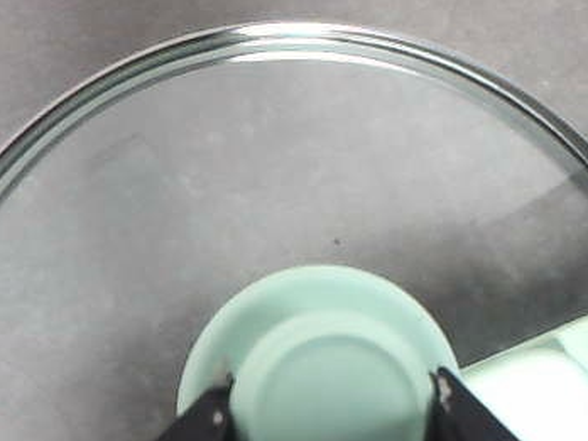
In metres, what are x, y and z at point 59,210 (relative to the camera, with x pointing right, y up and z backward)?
(-0.121, 0.005, -0.405)

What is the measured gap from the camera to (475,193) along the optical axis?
0.420 m

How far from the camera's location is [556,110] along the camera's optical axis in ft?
1.427

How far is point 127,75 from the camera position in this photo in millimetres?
152

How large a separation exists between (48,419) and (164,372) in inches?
2.29

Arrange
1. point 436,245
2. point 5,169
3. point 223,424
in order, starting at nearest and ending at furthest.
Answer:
point 223,424 → point 5,169 → point 436,245

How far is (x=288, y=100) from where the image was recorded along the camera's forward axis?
42.8 cm

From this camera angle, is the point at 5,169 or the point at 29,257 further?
the point at 29,257

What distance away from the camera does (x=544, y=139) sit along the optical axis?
154mm

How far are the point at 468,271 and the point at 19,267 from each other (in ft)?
0.763

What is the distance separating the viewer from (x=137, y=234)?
40.4cm

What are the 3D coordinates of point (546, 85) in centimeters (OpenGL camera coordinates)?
(14.7, 7.9, -43.9)

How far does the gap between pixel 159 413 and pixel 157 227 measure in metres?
0.094

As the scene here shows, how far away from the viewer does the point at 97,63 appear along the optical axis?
428 mm

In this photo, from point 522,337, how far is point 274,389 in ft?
1.059

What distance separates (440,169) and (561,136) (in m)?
0.271

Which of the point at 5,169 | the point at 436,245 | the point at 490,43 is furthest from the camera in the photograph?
the point at 490,43

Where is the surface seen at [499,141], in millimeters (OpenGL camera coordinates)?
(116, 45, -428)

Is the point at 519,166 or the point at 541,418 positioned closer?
the point at 541,418

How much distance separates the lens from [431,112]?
1.413ft

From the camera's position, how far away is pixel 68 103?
0.151m

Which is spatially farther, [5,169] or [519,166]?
[519,166]
